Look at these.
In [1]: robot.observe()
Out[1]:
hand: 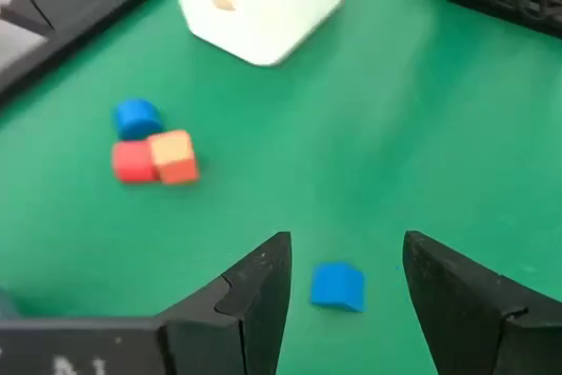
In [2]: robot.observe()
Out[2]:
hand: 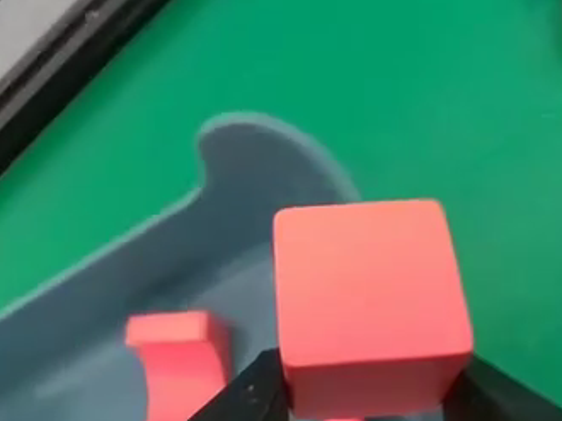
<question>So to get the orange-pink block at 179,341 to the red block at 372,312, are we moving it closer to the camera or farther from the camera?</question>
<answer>closer</answer>
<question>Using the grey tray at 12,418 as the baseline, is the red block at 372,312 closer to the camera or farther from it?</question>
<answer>closer</answer>
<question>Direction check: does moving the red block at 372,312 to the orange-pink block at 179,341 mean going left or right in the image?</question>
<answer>left</answer>
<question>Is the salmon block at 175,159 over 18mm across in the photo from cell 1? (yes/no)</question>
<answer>Yes.</answer>
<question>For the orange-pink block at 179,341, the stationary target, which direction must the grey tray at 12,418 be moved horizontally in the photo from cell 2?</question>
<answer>right</answer>
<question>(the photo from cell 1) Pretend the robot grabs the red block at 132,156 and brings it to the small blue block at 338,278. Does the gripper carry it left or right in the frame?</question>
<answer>right</answer>
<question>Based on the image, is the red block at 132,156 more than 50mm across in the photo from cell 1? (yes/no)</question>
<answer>No.</answer>
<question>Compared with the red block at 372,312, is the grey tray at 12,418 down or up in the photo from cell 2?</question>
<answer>down</answer>
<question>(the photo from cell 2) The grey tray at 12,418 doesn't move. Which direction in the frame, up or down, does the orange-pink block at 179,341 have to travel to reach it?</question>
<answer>down</answer>
